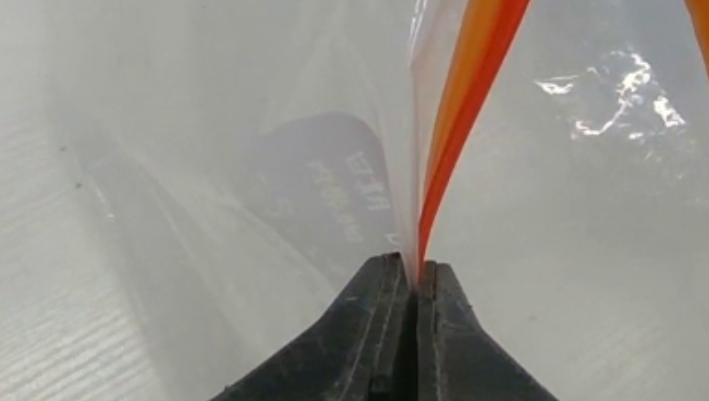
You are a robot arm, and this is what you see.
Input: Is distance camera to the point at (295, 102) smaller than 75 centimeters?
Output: yes
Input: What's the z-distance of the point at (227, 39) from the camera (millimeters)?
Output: 387
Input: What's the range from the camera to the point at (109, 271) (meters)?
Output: 0.350
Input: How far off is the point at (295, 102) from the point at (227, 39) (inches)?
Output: 1.7
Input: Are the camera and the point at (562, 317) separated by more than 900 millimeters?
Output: no
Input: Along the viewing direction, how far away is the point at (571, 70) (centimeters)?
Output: 44.8
